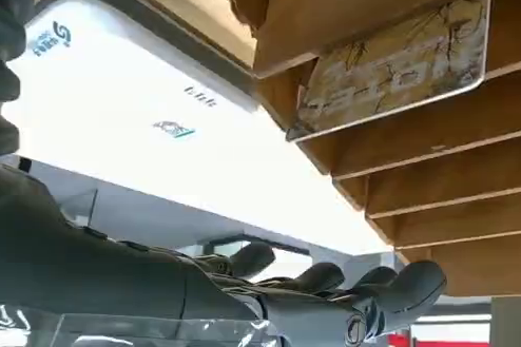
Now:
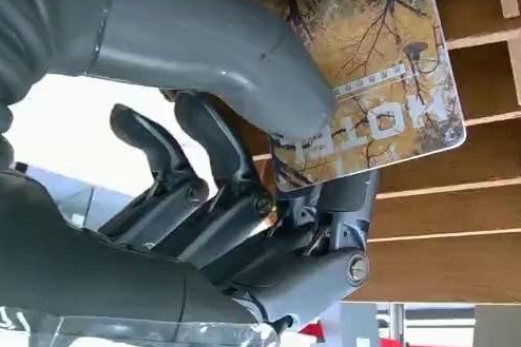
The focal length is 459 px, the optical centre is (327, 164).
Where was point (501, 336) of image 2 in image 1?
[518, 330]
